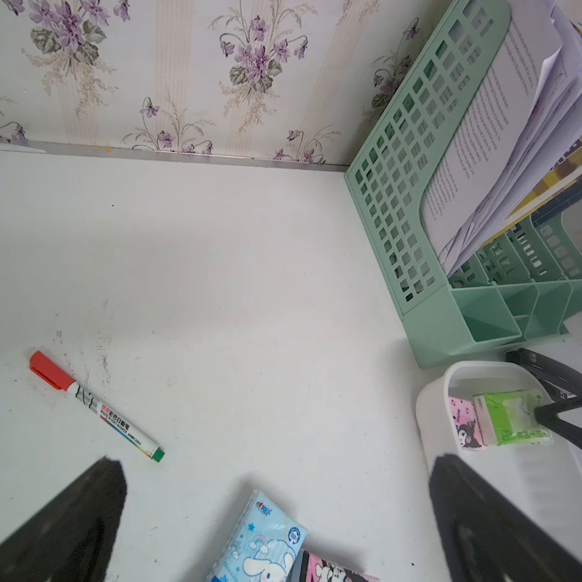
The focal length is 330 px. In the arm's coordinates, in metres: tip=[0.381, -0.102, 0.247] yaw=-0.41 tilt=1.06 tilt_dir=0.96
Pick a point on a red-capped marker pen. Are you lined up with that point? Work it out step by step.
Red-capped marker pen: pixel (93, 406)
Where the gripper would land if lowered straight down: (192, 493)
Gap right in the picture ≈ -0.095 m
Gap up in the picture ≈ 0.062 m
Picture right, in the arm's axes = (cos(yaw), sin(yaw)) = (cos(-0.41), sin(-0.41)) = (0.917, -0.399)
Picture up, in the arm's axes = (-sin(yaw), cos(yaw)) = (0.399, 0.917)
Move = gap right × picture right + gap up × picture up = -0.095 × (0.917, -0.399) + 0.062 × (0.399, 0.917) = (-0.062, 0.095) m
New position = tip + move = (0.381, -0.102) + (-0.062, 0.095) = (0.319, -0.007) m
Length of the move = √((-0.062)² + 0.095²) = 0.113 m
Lined up (within 0.02 m)? 0.113 ≥ 0.02, so no
